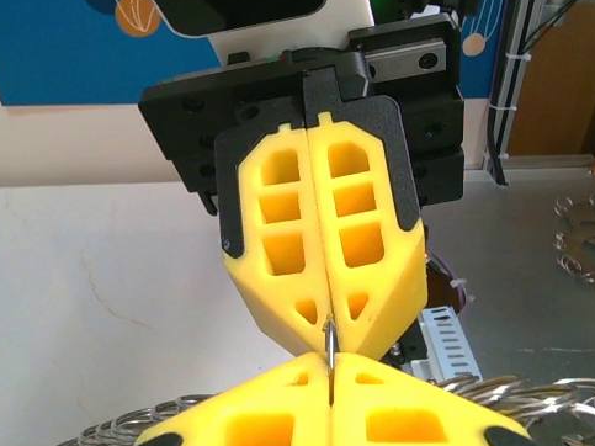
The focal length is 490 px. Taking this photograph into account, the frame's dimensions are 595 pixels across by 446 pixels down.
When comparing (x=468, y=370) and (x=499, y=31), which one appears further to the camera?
(x=499, y=31)

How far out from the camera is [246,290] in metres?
0.119

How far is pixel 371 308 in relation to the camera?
11.0cm

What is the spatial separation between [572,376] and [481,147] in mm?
444

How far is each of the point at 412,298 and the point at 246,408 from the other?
5.9 cm

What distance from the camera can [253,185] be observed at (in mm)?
126

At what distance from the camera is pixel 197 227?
70.7 cm

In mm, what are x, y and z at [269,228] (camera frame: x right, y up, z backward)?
(-7, -1, -121)

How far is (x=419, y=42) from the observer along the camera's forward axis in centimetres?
14.6

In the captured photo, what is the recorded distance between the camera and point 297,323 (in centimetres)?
11.2

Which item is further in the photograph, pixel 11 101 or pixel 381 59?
pixel 11 101

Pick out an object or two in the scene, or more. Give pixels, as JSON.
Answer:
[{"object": "keyring", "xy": [329, 345]}]

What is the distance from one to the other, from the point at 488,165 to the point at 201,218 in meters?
0.487

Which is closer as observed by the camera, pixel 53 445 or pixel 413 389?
pixel 413 389

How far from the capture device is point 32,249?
2.211 feet

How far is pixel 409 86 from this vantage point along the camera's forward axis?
15.4 cm

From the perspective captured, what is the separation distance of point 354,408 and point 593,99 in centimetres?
115.6

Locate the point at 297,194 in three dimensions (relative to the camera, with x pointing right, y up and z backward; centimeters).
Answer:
(0.0, 0.7, -12.3)
